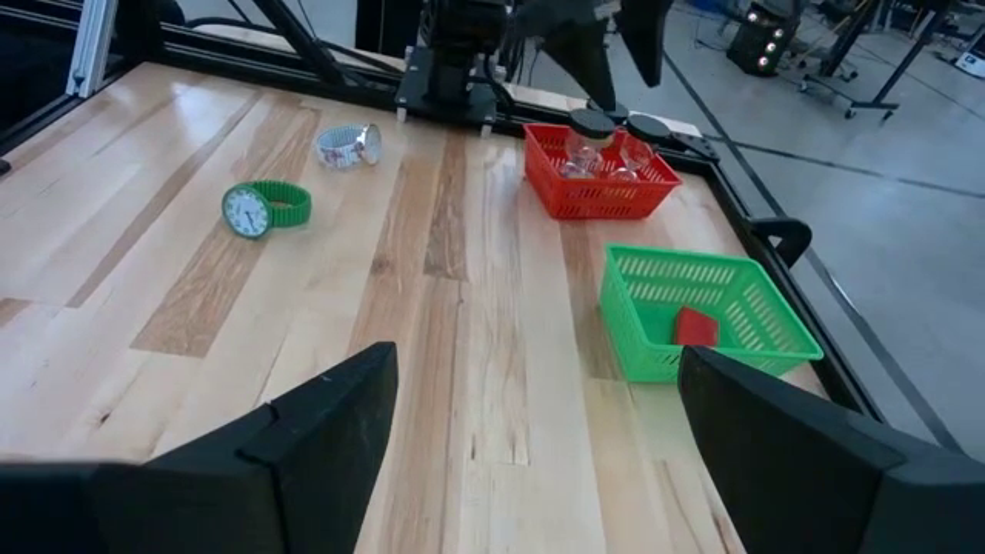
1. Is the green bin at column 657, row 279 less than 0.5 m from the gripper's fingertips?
Yes.
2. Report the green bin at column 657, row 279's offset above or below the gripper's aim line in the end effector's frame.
0.102 m down.
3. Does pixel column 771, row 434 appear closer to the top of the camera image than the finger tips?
No.
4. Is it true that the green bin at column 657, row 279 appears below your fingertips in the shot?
No.
